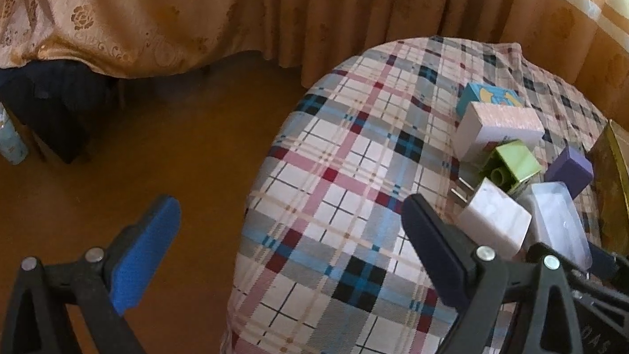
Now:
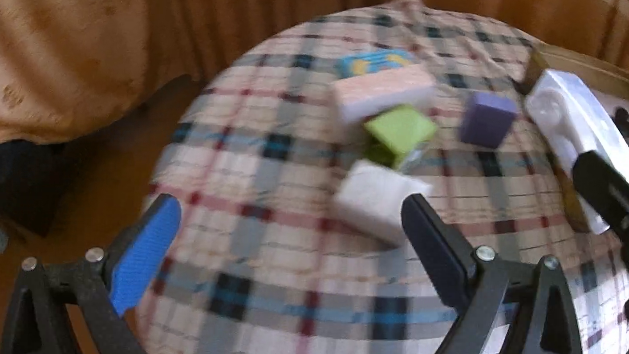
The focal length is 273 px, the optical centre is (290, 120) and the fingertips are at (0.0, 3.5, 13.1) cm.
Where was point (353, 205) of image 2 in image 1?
[481, 217]
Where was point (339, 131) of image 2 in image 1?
[464, 148]
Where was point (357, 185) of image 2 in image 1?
[483, 200]
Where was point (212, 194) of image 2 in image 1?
[348, 175]
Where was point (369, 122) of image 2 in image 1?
[495, 147]
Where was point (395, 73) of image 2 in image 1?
[517, 111]
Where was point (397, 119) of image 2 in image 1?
[516, 151]
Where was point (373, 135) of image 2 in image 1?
[500, 159]
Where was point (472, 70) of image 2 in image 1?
[556, 128]
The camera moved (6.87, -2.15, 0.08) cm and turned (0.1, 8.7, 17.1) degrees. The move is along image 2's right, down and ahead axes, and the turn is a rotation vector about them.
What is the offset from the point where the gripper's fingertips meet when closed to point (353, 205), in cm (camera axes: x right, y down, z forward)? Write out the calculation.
In image 1: (481, 217)
Lens distortion: too large to triangulate
Depth ≈ 13.8 cm
Right of the camera ≈ 3.4 cm
Down from the camera ≈ 4.6 cm
Offset = (right, down, depth) − fingertips = (3.4, 4.6, 13.8) − (0.0, 3.5, 13.1) = (3.4, 1.1, 0.7) cm
Between the fingers? maybe
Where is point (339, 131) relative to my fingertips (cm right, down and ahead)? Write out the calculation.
In image 1: (464, 148)
Lens distortion: too large to triangulate
Depth ≈ 19.0 cm
Right of the camera = (x − centre x) × depth ÷ focal length = (339 − 290) × 19.0 ÷ 273 = 3.4 cm
Down from the camera = (y − centre y) × depth ÷ focal length = (131 − 120) × 19.0 ÷ 273 = 0.8 cm
Offset = (right, down, depth) − fingertips = (3.4, 0.8, 19.0) − (0.0, 3.5, 13.1) = (3.4, -2.7, 5.9) cm
Between the fingers? no
